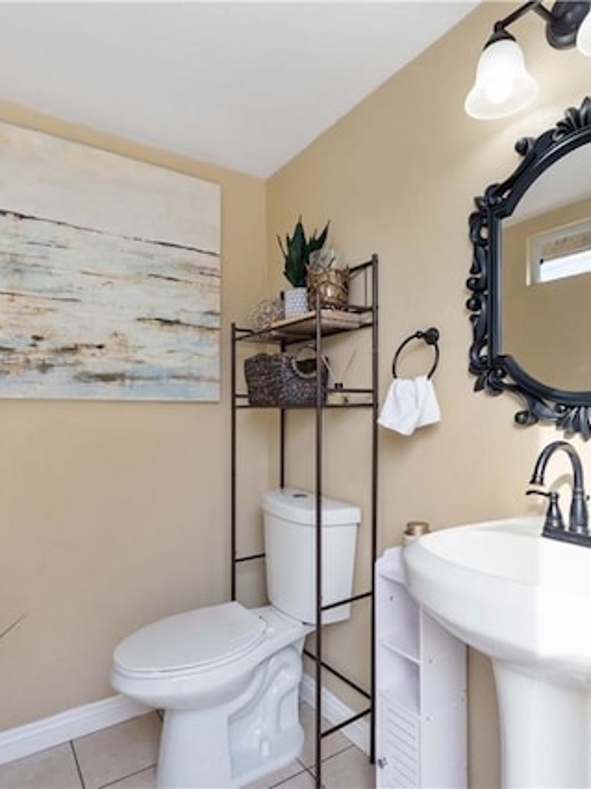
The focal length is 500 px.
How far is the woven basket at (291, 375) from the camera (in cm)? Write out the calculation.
Endpoints: (245, 383), (329, 377)
True size ≈ 28.1 cm
Size in the image = √((329 - 245)² + (383 - 377)²) = 84 px
Distance from the camera = focal length × true size / size in the image = 500 × 28.1 / 84 = 167.3 cm
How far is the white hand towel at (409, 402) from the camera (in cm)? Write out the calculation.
Endpoints: (377, 418), (441, 418)
True size ≈ 18.2 cm
Size in the image = 441 - 377 = 64 px
Distance from the camera = focal length × true size / size in the image = 500 × 18.2 / 64 = 142.2 cm
